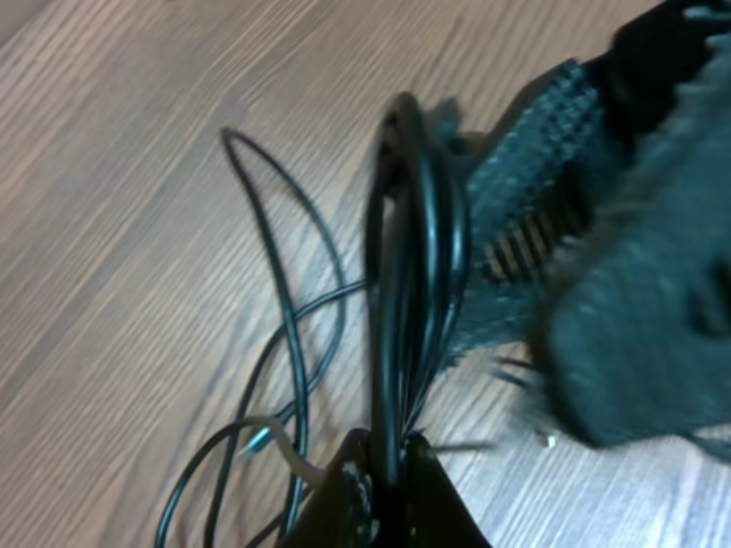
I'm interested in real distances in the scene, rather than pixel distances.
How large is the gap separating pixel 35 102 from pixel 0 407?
0.205 metres

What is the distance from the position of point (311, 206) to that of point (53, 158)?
17.8 centimetres

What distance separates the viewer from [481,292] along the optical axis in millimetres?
107

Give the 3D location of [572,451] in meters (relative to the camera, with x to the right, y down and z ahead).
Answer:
(0.128, 0.110, 0.312)

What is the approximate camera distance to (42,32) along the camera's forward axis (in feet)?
1.257

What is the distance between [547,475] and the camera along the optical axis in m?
0.309

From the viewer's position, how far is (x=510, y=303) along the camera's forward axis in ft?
0.355

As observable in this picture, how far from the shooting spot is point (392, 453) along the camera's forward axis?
79 mm

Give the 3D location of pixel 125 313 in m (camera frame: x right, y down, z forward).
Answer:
(-0.151, 0.025, 0.336)

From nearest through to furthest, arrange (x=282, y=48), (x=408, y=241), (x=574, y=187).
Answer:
(x=408, y=241) < (x=574, y=187) < (x=282, y=48)

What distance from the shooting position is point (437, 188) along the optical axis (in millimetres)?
95

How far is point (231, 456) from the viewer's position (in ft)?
1.032

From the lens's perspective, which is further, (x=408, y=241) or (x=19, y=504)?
(x=19, y=504)

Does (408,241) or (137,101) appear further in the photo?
(137,101)

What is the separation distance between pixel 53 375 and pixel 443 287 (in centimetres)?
31.7

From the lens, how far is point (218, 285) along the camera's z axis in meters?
0.339

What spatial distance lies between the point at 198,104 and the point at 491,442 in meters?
0.300

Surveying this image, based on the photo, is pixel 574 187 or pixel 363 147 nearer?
pixel 574 187

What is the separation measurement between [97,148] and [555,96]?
13.28 inches

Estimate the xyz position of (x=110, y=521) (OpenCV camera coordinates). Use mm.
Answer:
(-147, 144, 307)

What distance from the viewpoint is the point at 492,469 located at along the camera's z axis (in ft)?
1.019

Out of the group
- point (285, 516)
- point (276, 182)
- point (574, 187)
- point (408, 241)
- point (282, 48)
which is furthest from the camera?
point (282, 48)

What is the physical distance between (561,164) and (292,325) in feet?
0.796
